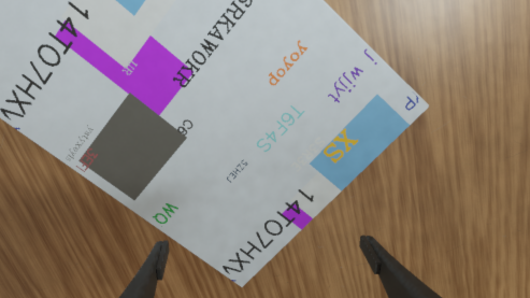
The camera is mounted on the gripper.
Operator: how far away is the book from the camera in this shot
Robot: 9.4 in.
Operator: how far away is the spot at pixel (357, 107) from the camera in this shot
Robot: 9.5 in.
Operator: how far away is the spot at pixel (510, 48) from the camera in this shot
Robot: 9.4 in.
Operator: How should I move, left or right, to get my gripper in line with the book?
Robot: Left.
Operator: To get the book straight ahead of the gripper, up or down in its camera view?
Robot: Up.
Operator: Which way is the spot at pixel (510, 48) from the fingertips, left or right, and how far?
Robot: Right 6.0 in.
